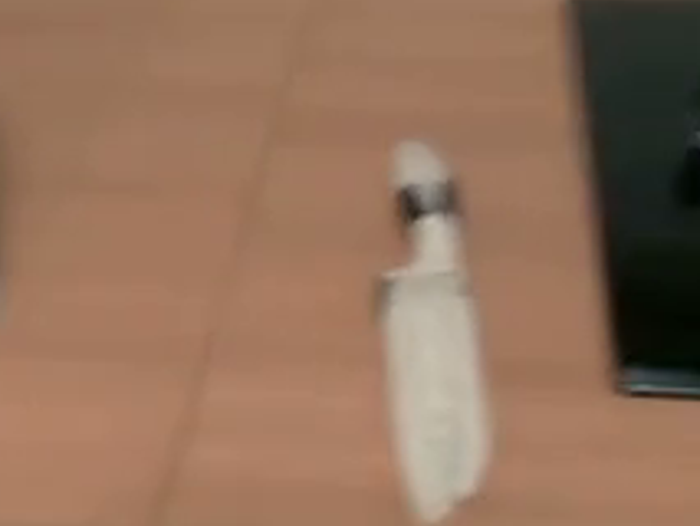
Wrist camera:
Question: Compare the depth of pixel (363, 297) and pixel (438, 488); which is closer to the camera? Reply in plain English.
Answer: That's pixel (438, 488).

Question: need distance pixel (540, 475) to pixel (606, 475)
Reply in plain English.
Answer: I get 28 mm.

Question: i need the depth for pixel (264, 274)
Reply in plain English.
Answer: Its depth is about 566 mm.

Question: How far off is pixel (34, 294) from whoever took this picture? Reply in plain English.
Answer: Estimated at 554 mm.

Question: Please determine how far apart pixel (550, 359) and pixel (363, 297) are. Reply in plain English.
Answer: Best guess: 101 mm.

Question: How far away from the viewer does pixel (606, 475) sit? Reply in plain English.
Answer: Pixel (606, 475) sits about 461 mm away.

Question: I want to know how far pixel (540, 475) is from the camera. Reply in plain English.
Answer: It's roughly 461 mm from the lens.

